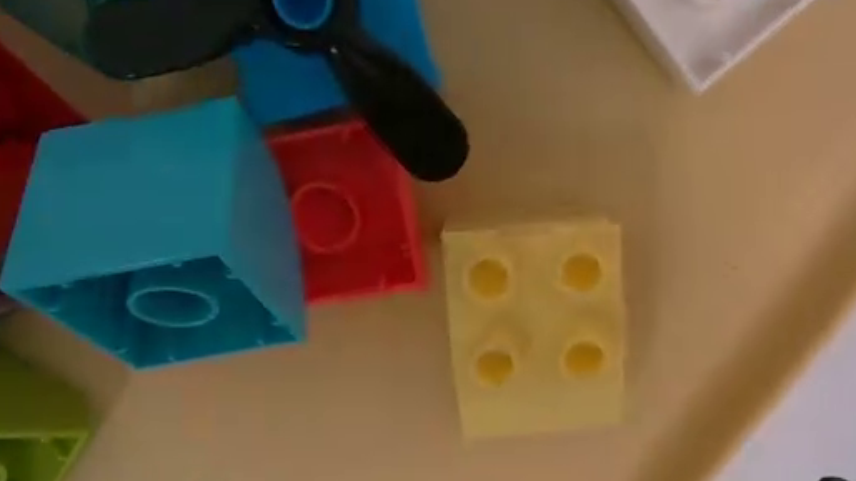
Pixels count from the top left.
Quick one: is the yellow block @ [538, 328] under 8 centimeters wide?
yes

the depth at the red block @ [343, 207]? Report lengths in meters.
0.122 meters

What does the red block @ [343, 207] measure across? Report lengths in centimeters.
2.3 centimeters

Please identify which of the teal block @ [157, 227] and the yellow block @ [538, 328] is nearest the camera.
the teal block

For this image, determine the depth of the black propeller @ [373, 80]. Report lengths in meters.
0.104 meters

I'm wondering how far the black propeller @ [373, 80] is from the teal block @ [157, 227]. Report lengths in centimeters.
4.0 centimeters

